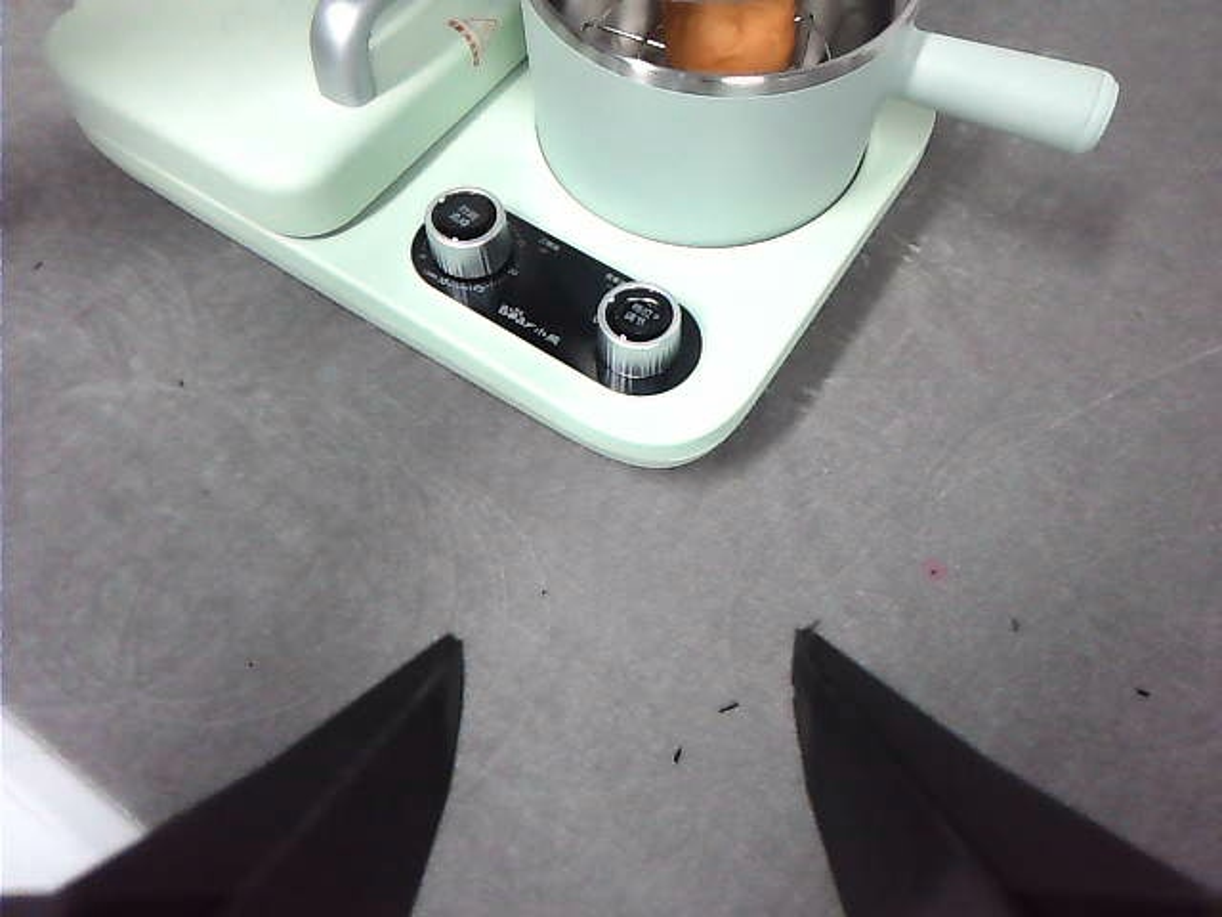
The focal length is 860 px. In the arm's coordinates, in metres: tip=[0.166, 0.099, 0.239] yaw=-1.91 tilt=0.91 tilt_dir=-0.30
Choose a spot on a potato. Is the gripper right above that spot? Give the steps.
Potato: pixel (726, 33)
Spot straight below the gripper: (645, 853)
Error right in the picture ≈ 0.031 m
Error up in the picture ≈ 0.267 m
Picture right, in the arm's axes = (cos(yaw), sin(yaw)) = (cos(-1.91), sin(-1.91)) = (-0.333, -0.943)
Picture up, in the arm's axes = (-sin(yaw), cos(yaw)) = (0.943, -0.333)
Move = error right × picture right + error up × picture up = 0.031 × (-0.333, -0.943) + 0.267 × (0.943, -0.333) = (0.241, -0.118) m
Target = tip + move = (0.166, 0.099) + (0.241, -0.118) = (0.407, -0.019) m
Distance to move = √(0.241² + (-0.118)²) = 0.268 m
Lined up (within 0.02 m)? 0.268 ≥ 0.02, so no
